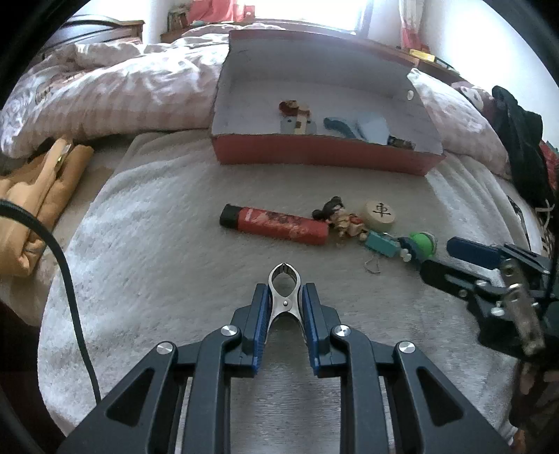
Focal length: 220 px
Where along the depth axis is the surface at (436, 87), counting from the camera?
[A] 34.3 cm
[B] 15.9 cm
[A] 34.3 cm
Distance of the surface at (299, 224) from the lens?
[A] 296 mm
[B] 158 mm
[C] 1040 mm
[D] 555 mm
[B] 158 mm
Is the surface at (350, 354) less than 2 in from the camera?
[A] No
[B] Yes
[A] No
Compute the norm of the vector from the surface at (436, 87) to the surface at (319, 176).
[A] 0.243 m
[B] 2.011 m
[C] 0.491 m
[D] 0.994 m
[C] 0.491 m
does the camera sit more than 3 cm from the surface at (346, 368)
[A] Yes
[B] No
[A] Yes
